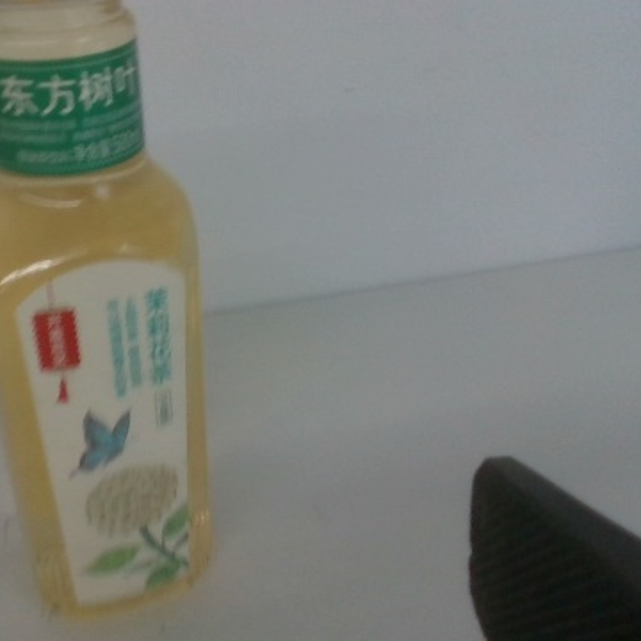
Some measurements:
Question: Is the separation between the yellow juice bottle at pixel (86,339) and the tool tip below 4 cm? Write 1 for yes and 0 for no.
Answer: 0

